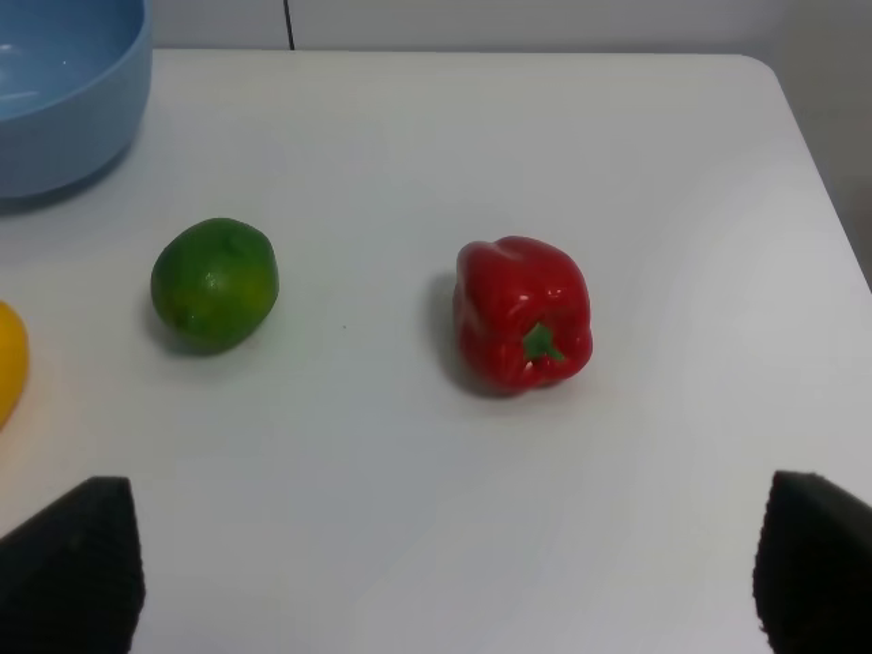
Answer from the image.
**If this image were projected onto a thin screen and watched from behind the screen, would the red bell pepper near [522, 303] appear to the right or left of the lime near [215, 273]? Answer in JSON.**
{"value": "left"}

**From the camera's view, is the claim 'the lime is not right of the red bell pepper near [522, 303]' mistaken? Answer in JSON.**
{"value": "no"}

